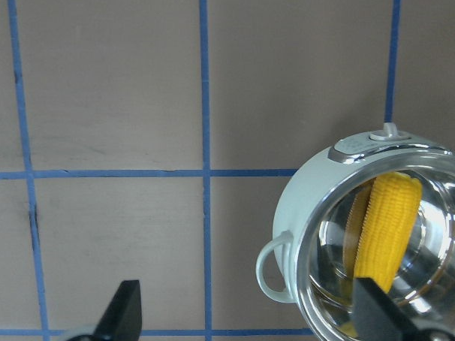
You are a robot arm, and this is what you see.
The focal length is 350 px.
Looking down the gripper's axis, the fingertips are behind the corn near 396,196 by 8.6 inches.
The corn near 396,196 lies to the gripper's right.
